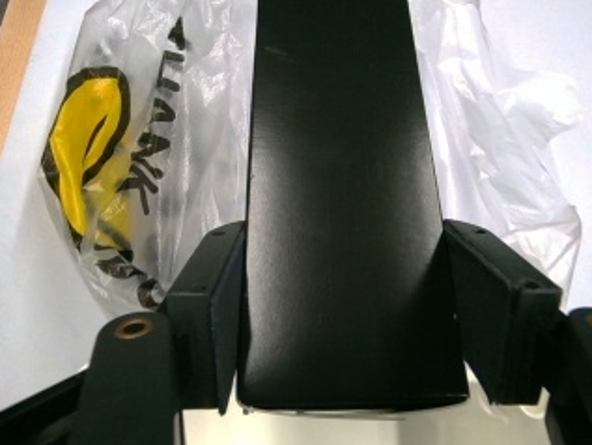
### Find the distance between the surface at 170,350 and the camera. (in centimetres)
approximately 6.1 cm

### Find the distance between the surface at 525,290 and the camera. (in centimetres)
approximately 6.7 cm

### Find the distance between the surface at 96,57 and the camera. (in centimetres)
approximately 22.5 cm

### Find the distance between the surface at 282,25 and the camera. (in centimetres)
approximately 13.7 cm

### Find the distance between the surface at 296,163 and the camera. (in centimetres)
approximately 10.6 cm

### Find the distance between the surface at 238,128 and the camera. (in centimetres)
approximately 25.1 cm

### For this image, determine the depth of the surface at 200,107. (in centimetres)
approximately 22.9 cm

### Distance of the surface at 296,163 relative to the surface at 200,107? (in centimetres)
approximately 14.3 cm

